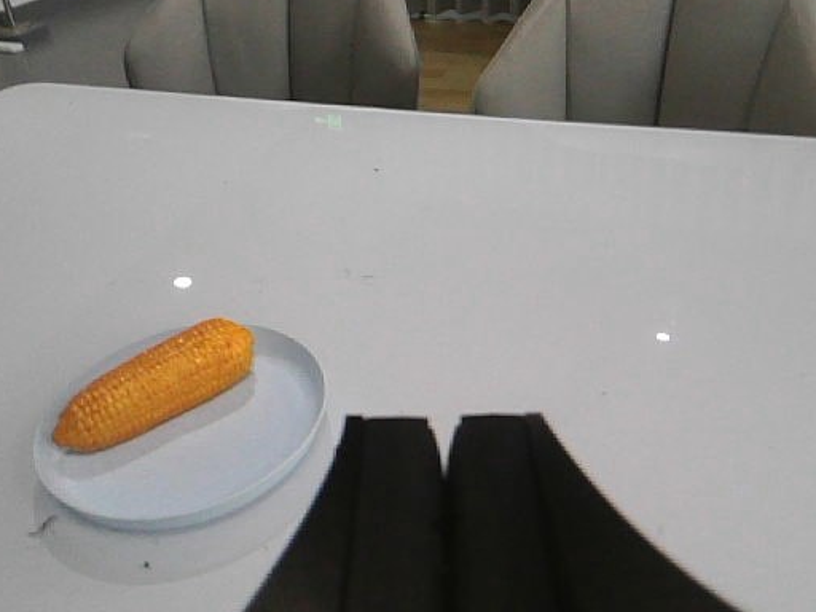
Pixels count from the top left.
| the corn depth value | 53.1 centimetres |
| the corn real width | 4.8 centimetres |
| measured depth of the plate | 49.6 centimetres |
